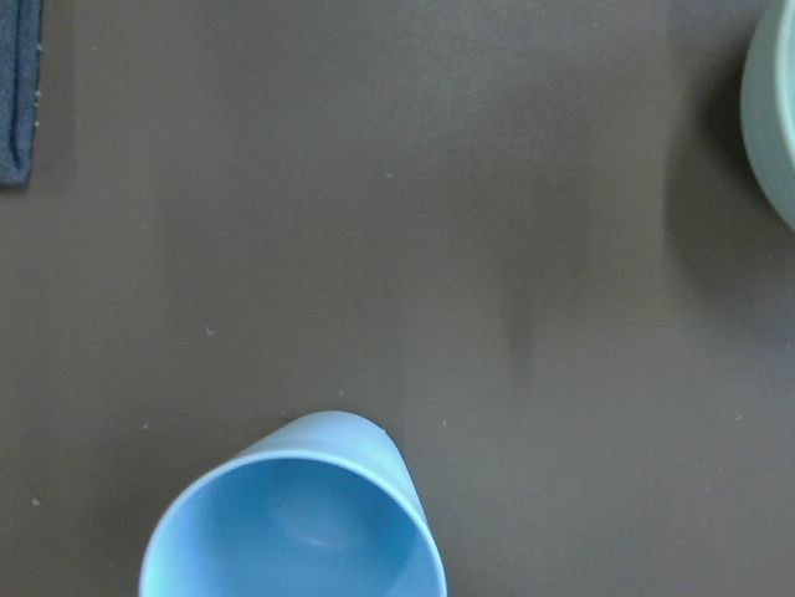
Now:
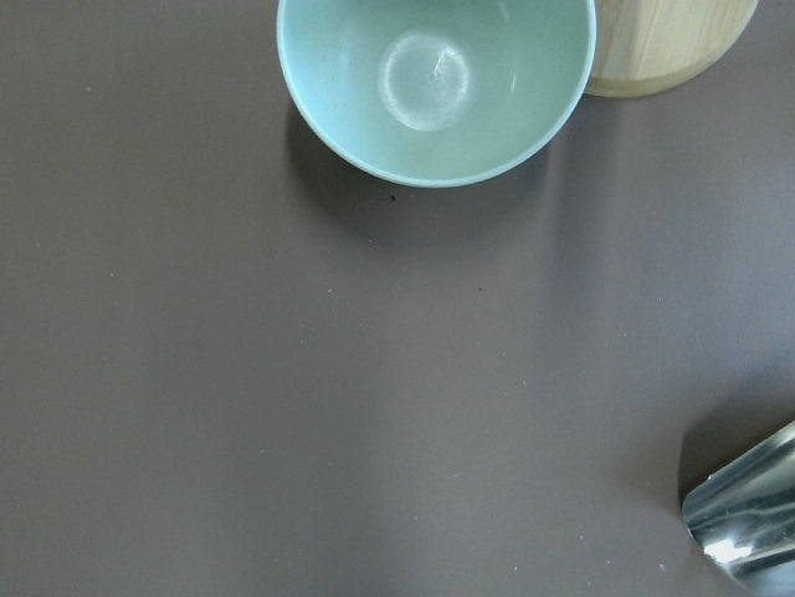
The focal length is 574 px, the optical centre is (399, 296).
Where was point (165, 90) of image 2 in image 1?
[493, 168]
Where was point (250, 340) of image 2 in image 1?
[635, 492]
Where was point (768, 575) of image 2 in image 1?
out of view
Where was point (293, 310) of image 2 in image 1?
[690, 448]
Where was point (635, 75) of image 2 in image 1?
out of view
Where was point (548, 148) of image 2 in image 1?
out of view
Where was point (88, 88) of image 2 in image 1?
[386, 175]
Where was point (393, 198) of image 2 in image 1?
out of view
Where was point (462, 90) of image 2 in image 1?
out of view
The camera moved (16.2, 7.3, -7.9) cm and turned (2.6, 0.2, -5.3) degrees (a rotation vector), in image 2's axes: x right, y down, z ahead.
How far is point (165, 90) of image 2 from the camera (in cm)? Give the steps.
In image 1: (493, 168)
Lens distortion: small
With the camera's turn undone = (493, 168) rotated by (-2.6, -0.2, 5.3) degrees = (500, 204)
Disparity in x = 500 − 165 = 335 px
Pixels from centre = 500 − 399 = 101 px
Depth = (focal length × move right − pixels from centre × move ahead) ÷ disparity = (574 × 16.2 − 101 × (-7.9)) ÷ 335 = (9298.8 − (-797.9)) ÷ 335 = 10096.7 ÷ 335 = 30.1 cm
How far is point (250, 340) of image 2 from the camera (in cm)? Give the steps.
In image 1: (635, 492)
Lens distortion: small
With the camera's turn undone = (635, 492) rotated by (-2.6, -0.2, 5.3) degrees = (616, 543)
Disparity in x = 616 − 250 = 366 px
Pixels from centre = 616 − 399 = 217 px
Depth = (focal length × move right − pixels from centre × move ahead) ÷ disparity = (574 × 16.2 − 217 × (-7.9)) ÷ 366 = (9298.8 − (-1714.3)) ÷ 366 = 11013.1 ÷ 366 = 30.1 cm
